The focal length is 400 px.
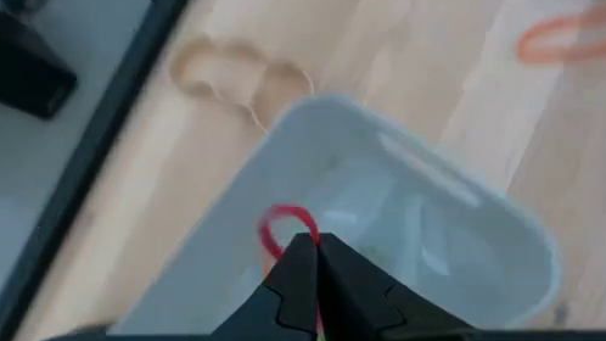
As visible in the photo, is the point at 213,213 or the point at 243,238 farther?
the point at 243,238

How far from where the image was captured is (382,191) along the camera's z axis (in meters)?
0.252

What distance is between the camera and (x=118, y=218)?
31.4 centimetres

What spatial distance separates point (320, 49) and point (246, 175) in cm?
13.7

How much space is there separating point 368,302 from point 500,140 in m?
0.206

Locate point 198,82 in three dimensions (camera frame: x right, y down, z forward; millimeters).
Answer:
(-87, -74, 325)

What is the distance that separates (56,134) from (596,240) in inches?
72.98

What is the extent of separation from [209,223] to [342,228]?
8.9 centimetres

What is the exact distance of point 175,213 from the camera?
0.298 metres

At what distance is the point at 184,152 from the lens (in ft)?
1.020

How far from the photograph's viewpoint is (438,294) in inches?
8.94

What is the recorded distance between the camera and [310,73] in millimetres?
293

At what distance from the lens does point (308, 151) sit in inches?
9.13

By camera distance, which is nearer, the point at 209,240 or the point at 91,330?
the point at 209,240

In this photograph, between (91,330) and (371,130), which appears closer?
(371,130)

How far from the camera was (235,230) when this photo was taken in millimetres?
228

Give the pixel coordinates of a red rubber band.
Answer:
(284,224)

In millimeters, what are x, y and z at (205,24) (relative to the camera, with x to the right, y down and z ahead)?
(-86, -127, 340)

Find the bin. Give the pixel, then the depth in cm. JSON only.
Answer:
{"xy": [416, 234], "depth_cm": 23.9}
